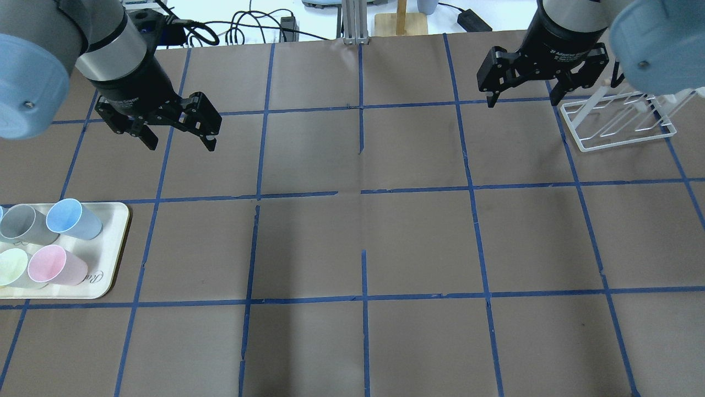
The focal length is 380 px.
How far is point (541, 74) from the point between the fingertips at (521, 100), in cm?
7.7
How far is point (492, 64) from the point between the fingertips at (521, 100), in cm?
11.5
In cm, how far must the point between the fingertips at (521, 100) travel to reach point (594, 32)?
16.2
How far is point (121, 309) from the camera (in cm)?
80.1
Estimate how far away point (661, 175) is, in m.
0.865
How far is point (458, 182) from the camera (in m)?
0.881
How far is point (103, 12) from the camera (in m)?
0.366
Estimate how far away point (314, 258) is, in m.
0.828
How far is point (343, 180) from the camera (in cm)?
90.2
